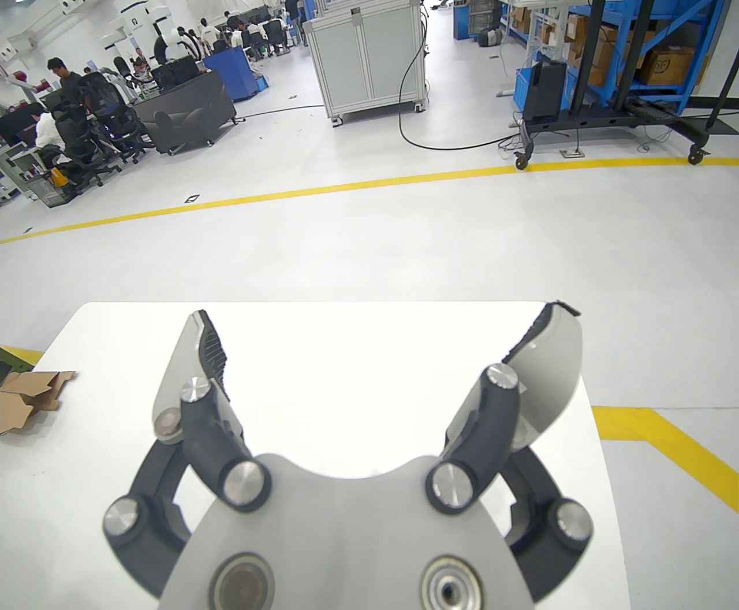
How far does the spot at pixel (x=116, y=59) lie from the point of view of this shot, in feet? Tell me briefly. Estimated at 7.9 ft.
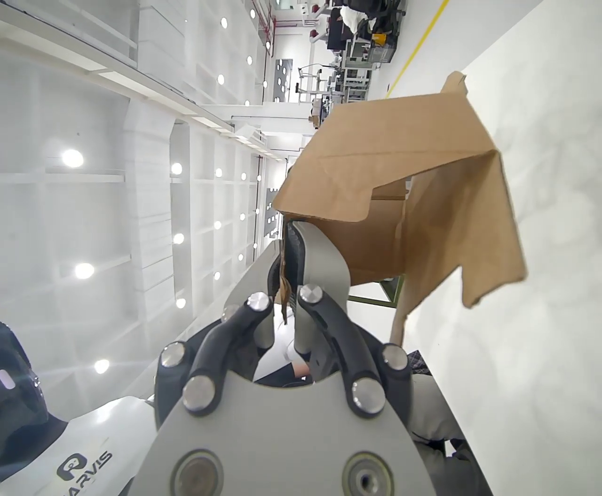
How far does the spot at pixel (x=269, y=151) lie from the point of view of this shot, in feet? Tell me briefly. Estimated at 22.6 ft.
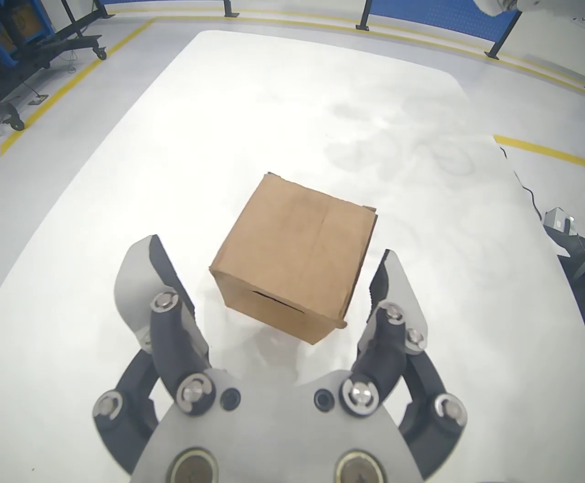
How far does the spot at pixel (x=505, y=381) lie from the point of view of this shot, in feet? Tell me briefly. Estimated at 0.6 ft.
